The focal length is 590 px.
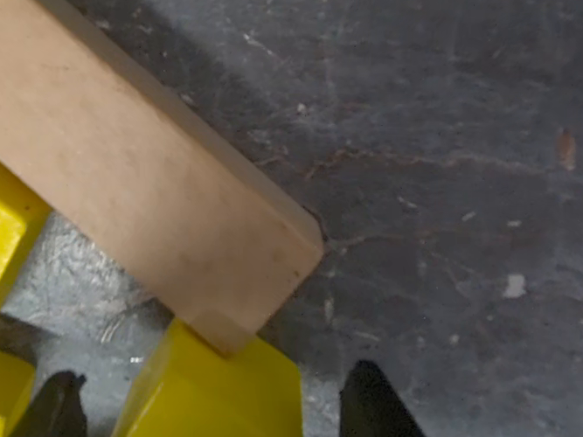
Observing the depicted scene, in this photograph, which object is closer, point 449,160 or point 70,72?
point 70,72

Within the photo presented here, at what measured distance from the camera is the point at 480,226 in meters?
0.12

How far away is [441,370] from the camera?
12.5 cm

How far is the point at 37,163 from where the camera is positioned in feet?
0.31

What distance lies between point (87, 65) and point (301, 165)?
4.3cm

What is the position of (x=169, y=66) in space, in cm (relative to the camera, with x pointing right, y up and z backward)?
(-2.3, 2.6, -10.4)

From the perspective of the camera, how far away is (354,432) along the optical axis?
101 mm

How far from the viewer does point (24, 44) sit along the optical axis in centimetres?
8.8

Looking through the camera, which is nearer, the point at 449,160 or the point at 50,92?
the point at 50,92

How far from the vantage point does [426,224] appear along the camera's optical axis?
11.5 centimetres

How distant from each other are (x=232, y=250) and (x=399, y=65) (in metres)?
0.04

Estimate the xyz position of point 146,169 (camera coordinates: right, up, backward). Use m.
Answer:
(-0.024, 0.008, -0.095)

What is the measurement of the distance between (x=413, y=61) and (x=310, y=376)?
0.06 meters

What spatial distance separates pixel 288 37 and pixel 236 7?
11 millimetres

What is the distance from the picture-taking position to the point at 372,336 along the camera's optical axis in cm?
12.3

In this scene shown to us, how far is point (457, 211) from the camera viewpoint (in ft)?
0.38

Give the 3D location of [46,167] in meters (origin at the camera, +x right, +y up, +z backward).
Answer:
(-0.042, 0.008, -0.095)

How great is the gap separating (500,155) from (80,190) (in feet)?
0.24

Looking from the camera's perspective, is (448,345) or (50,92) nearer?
(50,92)

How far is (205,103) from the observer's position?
4.18 inches

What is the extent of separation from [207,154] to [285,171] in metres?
0.02
